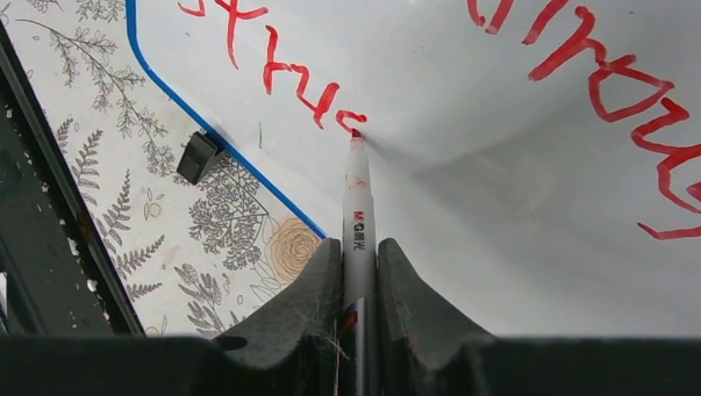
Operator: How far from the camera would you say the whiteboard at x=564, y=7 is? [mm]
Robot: 115mm
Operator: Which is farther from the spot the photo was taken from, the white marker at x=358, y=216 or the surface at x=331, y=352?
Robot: The white marker at x=358, y=216
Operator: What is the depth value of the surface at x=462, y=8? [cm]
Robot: 13.1cm
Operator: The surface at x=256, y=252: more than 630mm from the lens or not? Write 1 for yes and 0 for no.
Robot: 0
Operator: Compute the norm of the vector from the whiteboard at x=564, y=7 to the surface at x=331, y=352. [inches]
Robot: 3.7in
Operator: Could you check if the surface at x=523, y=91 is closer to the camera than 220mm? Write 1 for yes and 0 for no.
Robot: 1
